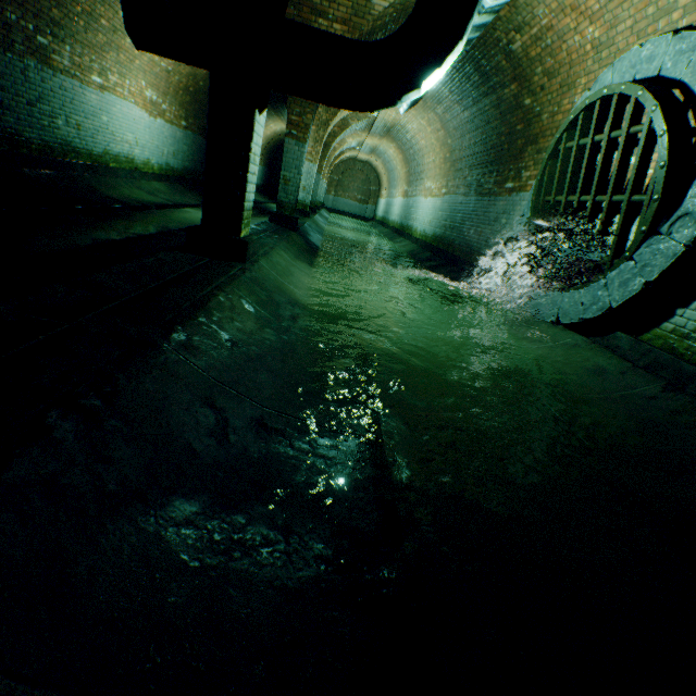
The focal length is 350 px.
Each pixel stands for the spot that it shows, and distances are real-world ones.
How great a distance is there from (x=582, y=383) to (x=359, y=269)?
18.0 feet

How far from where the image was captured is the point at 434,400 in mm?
2932

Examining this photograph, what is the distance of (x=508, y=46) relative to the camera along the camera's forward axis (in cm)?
638

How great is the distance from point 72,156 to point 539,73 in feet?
31.9

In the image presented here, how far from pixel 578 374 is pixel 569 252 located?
7.31ft

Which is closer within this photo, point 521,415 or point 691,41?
point 521,415

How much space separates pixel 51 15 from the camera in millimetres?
6449

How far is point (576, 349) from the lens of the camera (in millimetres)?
4312

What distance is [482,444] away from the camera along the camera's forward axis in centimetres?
249

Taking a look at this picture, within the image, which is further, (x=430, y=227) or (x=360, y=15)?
(x=430, y=227)

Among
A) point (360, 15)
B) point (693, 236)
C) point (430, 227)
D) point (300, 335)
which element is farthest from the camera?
point (430, 227)

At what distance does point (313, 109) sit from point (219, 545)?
8.52 metres

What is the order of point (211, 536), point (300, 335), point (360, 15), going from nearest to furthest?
point (211, 536) → point (300, 335) → point (360, 15)

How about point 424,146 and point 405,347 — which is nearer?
point 405,347

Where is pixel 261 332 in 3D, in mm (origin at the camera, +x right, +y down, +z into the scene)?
(-659, -120, 2654)

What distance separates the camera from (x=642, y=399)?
3.29 m

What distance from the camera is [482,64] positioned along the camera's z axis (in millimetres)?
7383

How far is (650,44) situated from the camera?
397 cm

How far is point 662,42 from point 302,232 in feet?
21.6

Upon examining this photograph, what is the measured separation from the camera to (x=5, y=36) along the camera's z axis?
5.79 metres

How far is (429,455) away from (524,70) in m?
7.69

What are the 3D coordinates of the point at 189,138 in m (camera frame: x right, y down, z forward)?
(-6.07, -8.03, 13.34)

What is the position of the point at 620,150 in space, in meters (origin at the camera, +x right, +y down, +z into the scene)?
(3.21, -2.33, 4.10)
